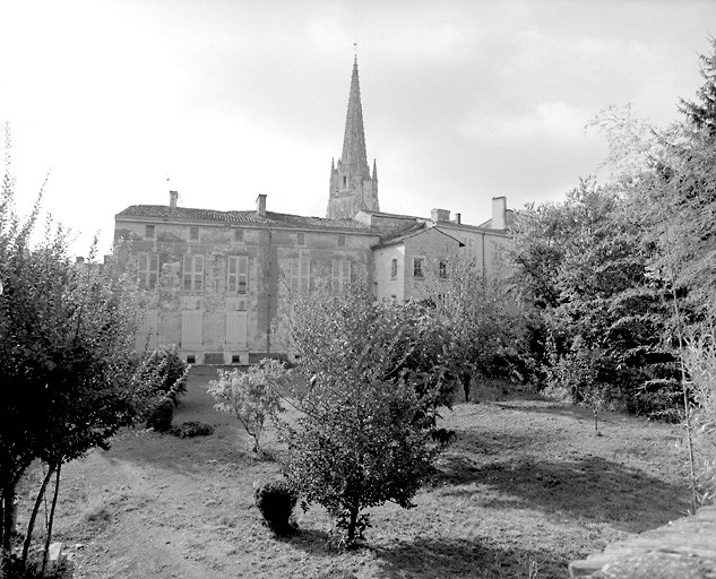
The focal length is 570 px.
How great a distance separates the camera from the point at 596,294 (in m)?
19.1

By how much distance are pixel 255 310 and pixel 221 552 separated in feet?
73.5

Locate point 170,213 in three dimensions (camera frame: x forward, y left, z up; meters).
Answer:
(29.98, 9.94, 4.04)

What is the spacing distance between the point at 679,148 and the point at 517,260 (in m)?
14.9

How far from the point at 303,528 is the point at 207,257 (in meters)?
22.6

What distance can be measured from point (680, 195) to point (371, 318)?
556cm

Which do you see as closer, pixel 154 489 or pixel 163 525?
pixel 163 525

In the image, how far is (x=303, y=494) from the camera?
8289 millimetres

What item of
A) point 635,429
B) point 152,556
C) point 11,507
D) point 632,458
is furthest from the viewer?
point 635,429

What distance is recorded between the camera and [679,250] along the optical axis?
9.33m

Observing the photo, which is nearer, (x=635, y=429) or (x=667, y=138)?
(x=667, y=138)

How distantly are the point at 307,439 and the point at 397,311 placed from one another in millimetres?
3274

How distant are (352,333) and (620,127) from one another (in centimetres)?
651

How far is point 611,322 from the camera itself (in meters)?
19.1

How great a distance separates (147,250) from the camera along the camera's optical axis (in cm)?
2906

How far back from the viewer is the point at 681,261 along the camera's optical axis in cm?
983

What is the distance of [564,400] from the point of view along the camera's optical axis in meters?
19.1

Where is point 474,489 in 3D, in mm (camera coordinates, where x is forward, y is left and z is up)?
(10703, -2202, -3773)

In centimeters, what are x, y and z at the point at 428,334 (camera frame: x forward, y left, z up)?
(1254, -155, -99)

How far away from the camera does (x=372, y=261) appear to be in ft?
108

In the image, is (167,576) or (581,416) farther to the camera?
(581,416)

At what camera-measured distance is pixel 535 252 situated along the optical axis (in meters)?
23.6

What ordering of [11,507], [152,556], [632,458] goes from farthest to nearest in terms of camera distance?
[632,458]
[152,556]
[11,507]
